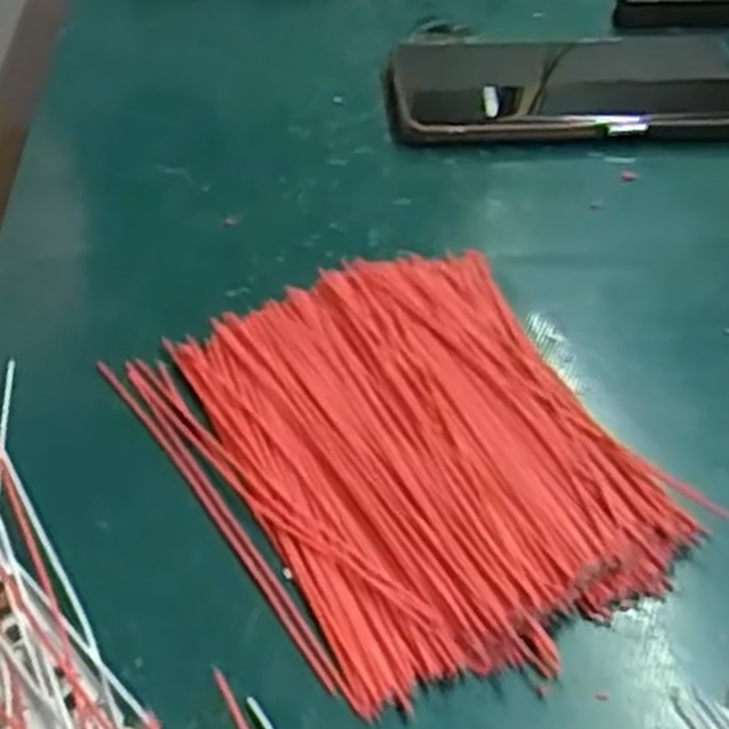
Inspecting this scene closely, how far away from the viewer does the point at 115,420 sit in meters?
0.353

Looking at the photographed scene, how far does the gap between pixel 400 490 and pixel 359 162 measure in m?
0.187

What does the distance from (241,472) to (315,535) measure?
1.32 inches

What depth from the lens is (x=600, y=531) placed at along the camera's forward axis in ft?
1.020

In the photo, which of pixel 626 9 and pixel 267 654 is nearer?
pixel 267 654

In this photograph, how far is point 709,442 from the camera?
14.30 inches

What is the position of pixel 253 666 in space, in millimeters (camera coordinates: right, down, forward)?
(-31, 83, 292)

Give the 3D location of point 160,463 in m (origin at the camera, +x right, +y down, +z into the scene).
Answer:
(-0.065, 0.032, 0.338)

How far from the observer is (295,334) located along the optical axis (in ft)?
1.199

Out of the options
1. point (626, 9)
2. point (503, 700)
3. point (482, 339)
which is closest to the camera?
point (503, 700)

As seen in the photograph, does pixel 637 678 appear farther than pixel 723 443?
No

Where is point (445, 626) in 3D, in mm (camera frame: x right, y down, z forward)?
(22, 72, 296)

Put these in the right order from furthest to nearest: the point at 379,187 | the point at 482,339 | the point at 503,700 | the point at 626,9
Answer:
the point at 626,9 > the point at 379,187 > the point at 482,339 > the point at 503,700

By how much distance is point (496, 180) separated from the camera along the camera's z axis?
17.80 inches

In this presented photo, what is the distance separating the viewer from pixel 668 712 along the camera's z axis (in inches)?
11.32

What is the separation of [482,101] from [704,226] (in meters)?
0.142

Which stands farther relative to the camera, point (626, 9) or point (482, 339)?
point (626, 9)

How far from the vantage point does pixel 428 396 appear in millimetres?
341

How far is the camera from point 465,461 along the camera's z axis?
12.90 inches

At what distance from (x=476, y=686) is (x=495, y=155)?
25.2 centimetres

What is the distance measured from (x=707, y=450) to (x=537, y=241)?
0.108m

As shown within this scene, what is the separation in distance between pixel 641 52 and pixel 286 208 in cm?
20.4

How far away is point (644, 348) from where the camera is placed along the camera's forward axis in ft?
1.273
